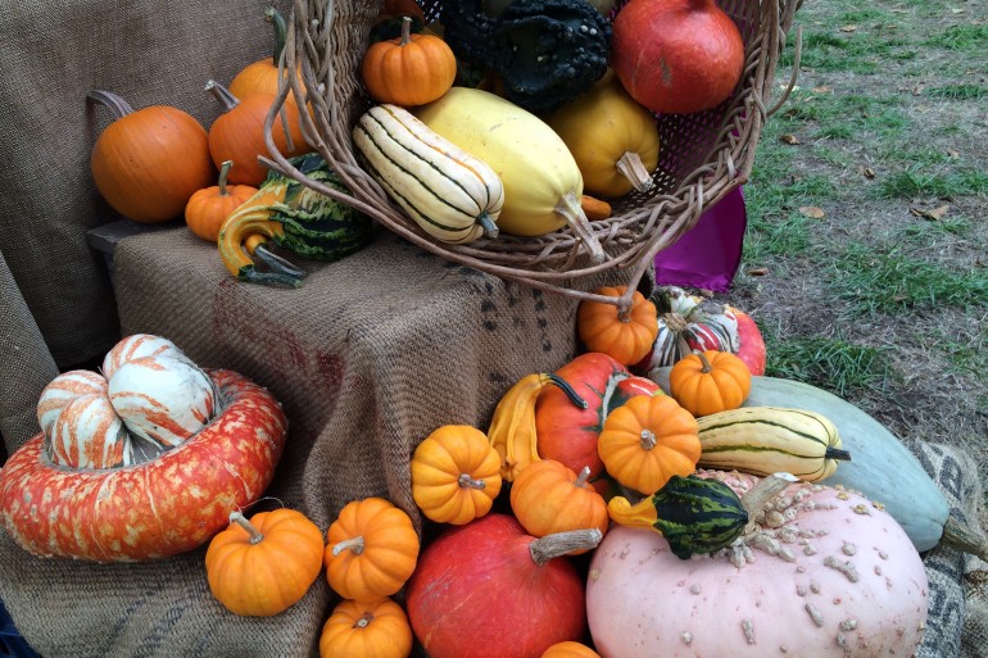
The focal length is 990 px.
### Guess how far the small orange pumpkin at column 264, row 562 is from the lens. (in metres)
About 0.788 m from the camera.

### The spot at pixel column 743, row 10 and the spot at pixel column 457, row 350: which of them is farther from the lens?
It's the spot at pixel column 743, row 10.

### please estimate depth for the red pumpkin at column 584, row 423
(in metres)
About 0.943 m from the camera.

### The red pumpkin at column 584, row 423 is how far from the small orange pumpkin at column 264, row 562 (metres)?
Around 0.324 m.

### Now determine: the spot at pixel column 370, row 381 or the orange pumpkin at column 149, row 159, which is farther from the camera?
My answer is the orange pumpkin at column 149, row 159.

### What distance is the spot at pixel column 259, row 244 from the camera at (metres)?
The depth is 0.920 m.

